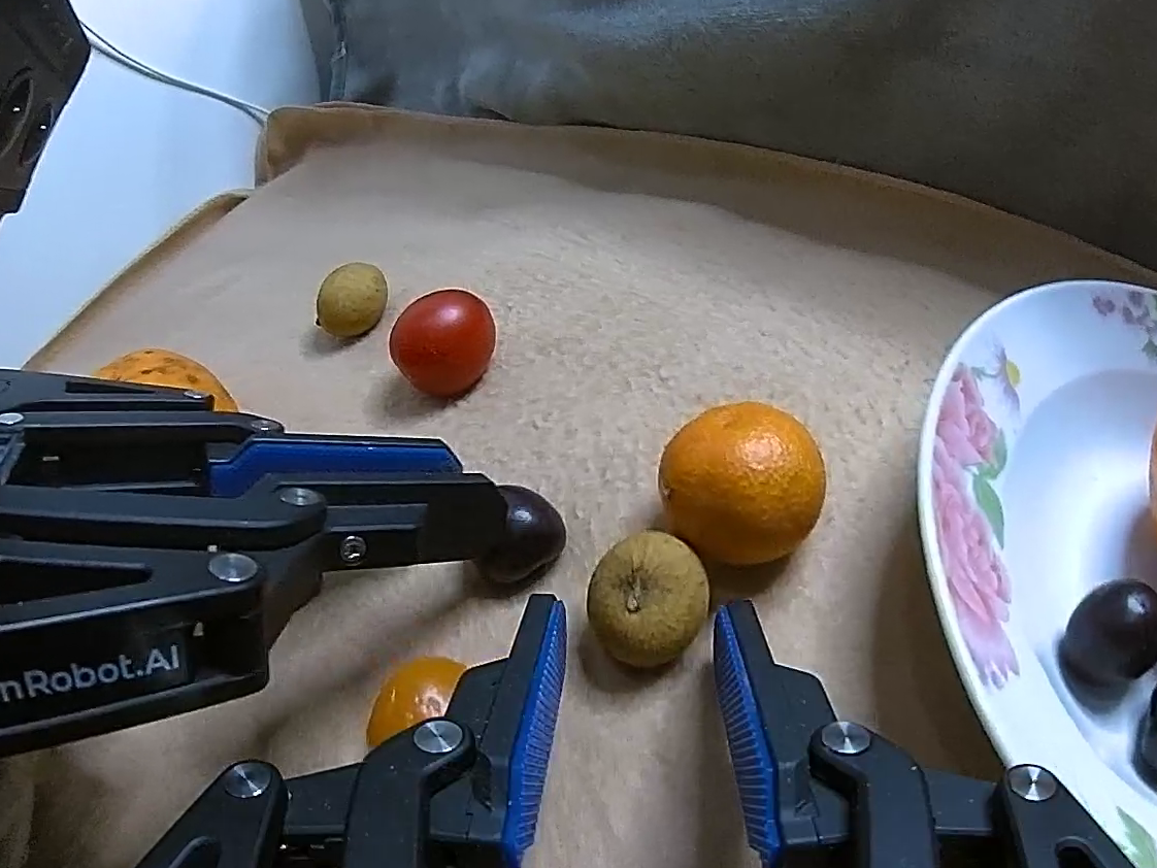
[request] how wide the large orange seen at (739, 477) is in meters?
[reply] A gripper closing on the large orange seen at (739, 477) needs an opening of about 0.035 m.
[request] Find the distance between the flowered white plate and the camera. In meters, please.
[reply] Looking through the camera, the flowered white plate is about 0.139 m away.
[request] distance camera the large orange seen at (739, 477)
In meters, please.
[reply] The z-distance from the camera to the large orange seen at (739, 477) is 0.123 m.
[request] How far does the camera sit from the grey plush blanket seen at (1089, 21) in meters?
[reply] The grey plush blanket lies at roughly 0.119 m from the camera.
